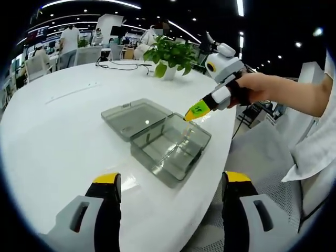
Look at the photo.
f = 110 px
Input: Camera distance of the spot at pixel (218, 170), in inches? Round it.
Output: ~9 inches
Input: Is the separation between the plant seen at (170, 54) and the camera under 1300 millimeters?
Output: yes
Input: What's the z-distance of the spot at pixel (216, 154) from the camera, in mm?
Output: ~285 millimeters
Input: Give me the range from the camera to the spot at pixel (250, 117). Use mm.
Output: ~2471 millimeters
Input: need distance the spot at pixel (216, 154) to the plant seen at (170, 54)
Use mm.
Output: ~583 millimeters
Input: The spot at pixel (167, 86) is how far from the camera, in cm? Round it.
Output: ~59 centimeters
